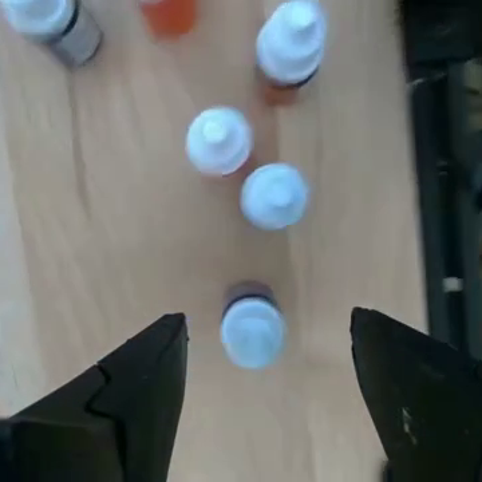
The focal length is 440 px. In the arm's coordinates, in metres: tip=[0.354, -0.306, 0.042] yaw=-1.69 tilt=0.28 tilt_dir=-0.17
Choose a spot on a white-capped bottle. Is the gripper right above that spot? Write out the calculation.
White-capped bottle: at (252, 330)
Where the gripper would land: (264, 317)
Offset right in the picture: about -0.003 m
Offset up in the picture: about -0.003 m
Picture right, in the arm's axes = (cos(yaw), sin(yaw)) = (cos(-1.69), sin(-1.69)) = (-0.119, -0.993)
Picture up, in the arm's axes = (-sin(yaw), cos(yaw)) = (0.993, -0.119)
Move = offset right * picture right + offset up * picture up = -0.003 * (-0.119, -0.993) + (-0.003) * (0.993, -0.119) = (-0.003, 0.003) m
Target = tip + move = (0.354, -0.306) + (-0.003, 0.003) = (0.351, -0.303) m
Distance to move = sqrt((-0.003)^2 + 0.003^2) = 0.004 m
Lined up (within 0.02 m)? 0.004 < 0.02, so yes
